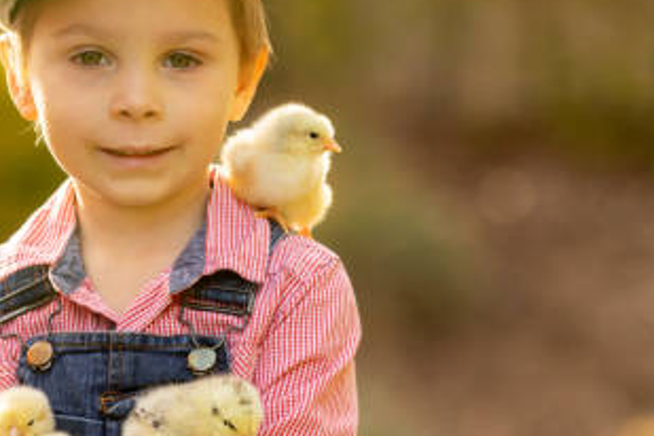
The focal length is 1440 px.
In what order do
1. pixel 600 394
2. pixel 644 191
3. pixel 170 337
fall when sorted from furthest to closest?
1. pixel 644 191
2. pixel 600 394
3. pixel 170 337

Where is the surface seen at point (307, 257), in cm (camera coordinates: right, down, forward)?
(-3, 6, 205)

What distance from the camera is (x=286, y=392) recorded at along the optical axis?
195 centimetres

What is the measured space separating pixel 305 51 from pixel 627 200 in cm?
333

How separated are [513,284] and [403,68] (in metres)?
3.29

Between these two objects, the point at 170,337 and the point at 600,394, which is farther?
the point at 600,394

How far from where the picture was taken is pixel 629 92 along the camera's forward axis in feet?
46.1

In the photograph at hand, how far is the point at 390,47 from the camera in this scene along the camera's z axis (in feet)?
48.8

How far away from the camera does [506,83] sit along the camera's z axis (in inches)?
583

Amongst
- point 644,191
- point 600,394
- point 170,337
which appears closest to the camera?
point 170,337

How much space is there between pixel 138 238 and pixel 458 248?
10167mm

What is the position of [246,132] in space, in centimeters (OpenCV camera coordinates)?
(-12, -13, 219)

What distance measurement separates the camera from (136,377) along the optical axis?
198 centimetres

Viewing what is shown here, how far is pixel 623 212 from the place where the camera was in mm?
13452

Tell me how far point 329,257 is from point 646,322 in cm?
1037

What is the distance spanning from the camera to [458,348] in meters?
11.9

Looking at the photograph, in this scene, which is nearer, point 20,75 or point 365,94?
point 20,75

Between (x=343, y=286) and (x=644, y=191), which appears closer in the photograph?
(x=343, y=286)

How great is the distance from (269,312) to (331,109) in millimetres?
10972

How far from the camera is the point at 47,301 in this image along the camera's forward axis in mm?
2056

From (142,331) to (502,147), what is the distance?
12.7 m

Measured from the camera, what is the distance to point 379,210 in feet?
38.5

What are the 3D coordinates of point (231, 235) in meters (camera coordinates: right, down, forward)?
(-0.14, 0.03, 2.06)
